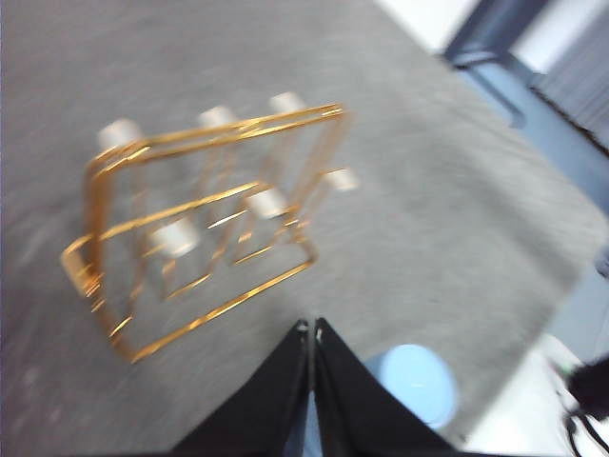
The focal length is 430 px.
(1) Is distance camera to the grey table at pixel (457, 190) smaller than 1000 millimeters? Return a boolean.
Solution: true
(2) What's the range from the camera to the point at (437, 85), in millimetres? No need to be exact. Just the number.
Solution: 919
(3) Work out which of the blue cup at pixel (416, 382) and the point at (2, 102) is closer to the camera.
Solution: blue cup at pixel (416, 382)
